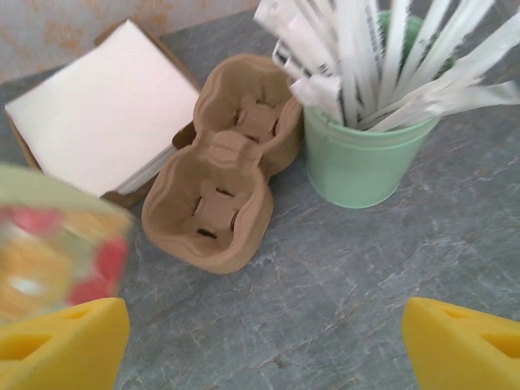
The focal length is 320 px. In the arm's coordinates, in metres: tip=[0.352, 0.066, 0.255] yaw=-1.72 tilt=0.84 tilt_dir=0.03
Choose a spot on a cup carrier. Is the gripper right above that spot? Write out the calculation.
Cup carrier: at (219, 179)
Going straight down, the gripper lands at: (310, 315)
Offset right in the picture ≈ -0.077 m
Offset up in the picture ≈ 0.125 m
Picture right, in the arm's axes = (cos(yaw), sin(yaw)) = (cos(-1.72), sin(-1.72)) = (-0.149, -0.989)
Picture up, in the arm's axes = (-sin(yaw), cos(yaw)) = (0.989, -0.149)
Move = offset right × picture right + offset up × picture up = -0.077 × (-0.149, -0.989) + 0.125 × (0.989, -0.149) = (0.135, 0.058) m
Target = tip + move = (0.352, 0.066) + (0.135, 0.058) = (0.487, 0.124) m
Length of the move = √(0.135² + 0.058²) = 0.147 m
Lined up (within 0.02 m)? 0.147 ≥ 0.02, so no
